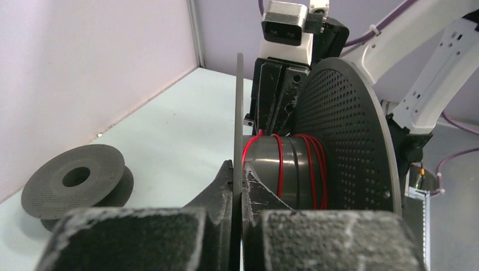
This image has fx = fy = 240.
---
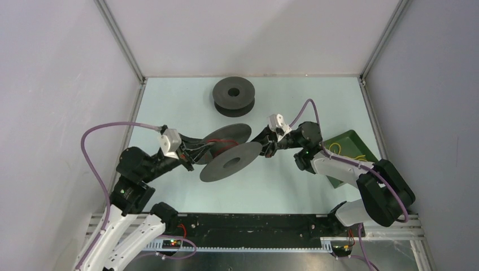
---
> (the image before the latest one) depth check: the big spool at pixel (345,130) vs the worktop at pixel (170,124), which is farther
the worktop
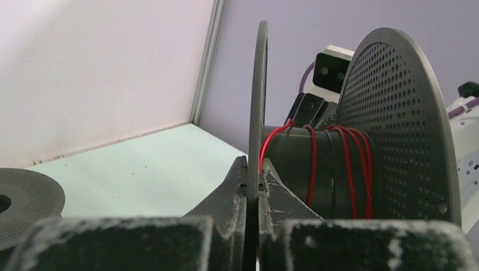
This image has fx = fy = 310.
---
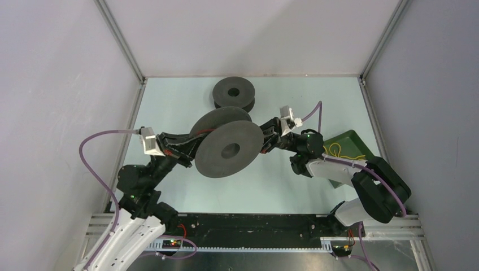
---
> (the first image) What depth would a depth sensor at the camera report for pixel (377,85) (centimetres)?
76.3 cm
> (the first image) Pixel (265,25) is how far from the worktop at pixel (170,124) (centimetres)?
56.4 cm
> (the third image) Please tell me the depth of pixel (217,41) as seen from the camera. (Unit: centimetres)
102.2 cm
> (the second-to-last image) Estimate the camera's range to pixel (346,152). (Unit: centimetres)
15.7 cm
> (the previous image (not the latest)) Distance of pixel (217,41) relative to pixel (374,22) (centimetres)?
49.3 cm
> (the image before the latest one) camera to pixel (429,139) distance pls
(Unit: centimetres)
10.7 cm
